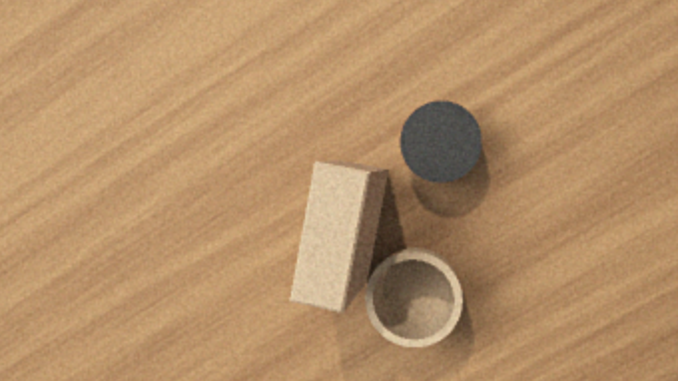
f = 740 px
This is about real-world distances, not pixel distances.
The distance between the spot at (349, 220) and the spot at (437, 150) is 4.9 cm.
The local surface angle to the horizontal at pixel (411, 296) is 0 deg.
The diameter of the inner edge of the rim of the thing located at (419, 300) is 2.7 cm.
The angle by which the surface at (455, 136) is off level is 0 deg.
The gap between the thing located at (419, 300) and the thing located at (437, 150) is 2.3 cm.
